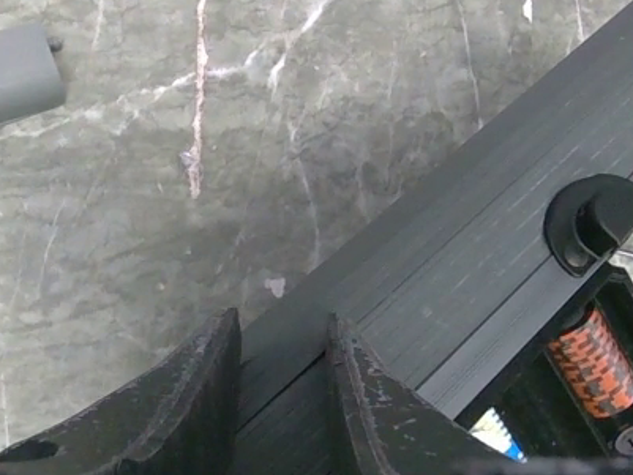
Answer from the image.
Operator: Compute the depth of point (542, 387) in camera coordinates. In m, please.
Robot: I'd estimate 0.434 m.
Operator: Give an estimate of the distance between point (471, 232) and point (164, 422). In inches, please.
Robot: Roughly 4.1 in in a straight line.
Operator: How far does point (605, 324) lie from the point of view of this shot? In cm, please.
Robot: Roughly 42.1 cm.
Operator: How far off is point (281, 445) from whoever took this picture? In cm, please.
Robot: Somewhere near 14.2 cm.
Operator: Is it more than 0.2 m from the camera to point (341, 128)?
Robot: yes
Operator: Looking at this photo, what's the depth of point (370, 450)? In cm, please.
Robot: 7.5 cm or so.
